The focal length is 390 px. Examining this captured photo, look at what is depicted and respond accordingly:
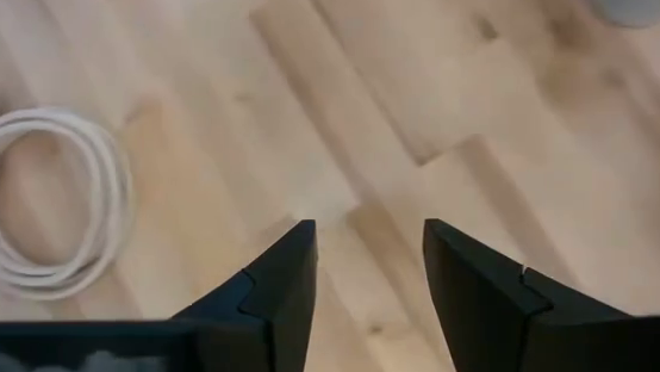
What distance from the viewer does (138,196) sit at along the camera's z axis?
0.29 meters

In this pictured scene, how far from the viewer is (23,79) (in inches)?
12.15

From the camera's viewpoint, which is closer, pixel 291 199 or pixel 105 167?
pixel 291 199

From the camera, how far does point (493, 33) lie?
0.777ft

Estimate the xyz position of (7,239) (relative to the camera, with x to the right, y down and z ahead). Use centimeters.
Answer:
(-25.2, 4.1, 30.9)

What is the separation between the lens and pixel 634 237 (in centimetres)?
22.0

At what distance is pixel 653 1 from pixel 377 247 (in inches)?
7.85

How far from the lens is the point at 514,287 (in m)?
0.07

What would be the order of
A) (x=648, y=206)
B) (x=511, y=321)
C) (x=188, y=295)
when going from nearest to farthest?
(x=511, y=321) < (x=648, y=206) < (x=188, y=295)

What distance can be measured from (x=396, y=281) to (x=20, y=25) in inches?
13.82

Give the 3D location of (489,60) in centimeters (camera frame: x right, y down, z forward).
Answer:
(10.0, -7.9, 23.8)

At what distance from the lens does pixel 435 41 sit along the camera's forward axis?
244mm

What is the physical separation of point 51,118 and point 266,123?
15.6 centimetres

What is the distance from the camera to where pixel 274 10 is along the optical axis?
267 mm

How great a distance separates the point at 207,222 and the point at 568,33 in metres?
0.27

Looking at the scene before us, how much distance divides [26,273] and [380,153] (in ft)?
0.90

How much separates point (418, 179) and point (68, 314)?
0.28m

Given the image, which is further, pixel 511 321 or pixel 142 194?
pixel 142 194

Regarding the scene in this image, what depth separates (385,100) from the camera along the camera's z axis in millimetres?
251

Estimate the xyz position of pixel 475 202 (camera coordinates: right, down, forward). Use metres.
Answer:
(0.091, 0.010, 0.239)

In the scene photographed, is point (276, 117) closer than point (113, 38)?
Yes

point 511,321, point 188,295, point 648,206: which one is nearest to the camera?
point 511,321

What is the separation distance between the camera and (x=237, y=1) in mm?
272
